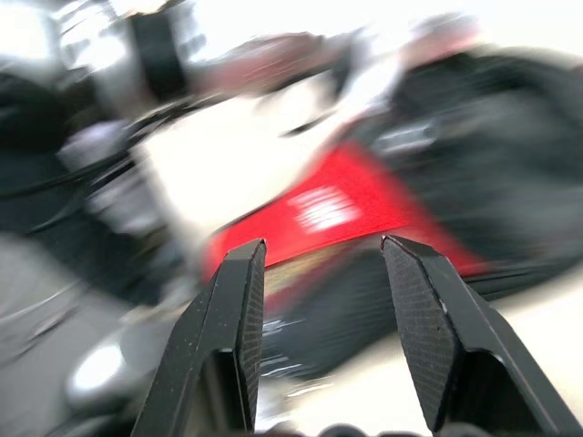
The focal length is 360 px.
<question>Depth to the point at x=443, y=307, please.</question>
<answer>around 2.6 inches</answer>
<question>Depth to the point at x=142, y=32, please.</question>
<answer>around 8.3 inches</answer>
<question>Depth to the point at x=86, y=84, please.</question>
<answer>around 8.4 inches</answer>
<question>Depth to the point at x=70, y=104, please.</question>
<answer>around 8.5 inches</answer>
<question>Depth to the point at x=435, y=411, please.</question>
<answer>around 2.7 inches</answer>
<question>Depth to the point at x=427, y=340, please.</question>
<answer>around 2.9 inches</answer>
